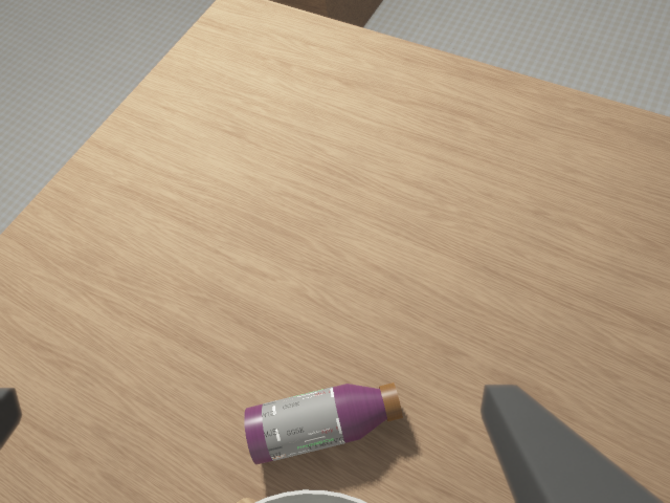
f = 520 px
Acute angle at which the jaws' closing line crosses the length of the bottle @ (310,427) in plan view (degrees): 11
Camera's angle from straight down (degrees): 29
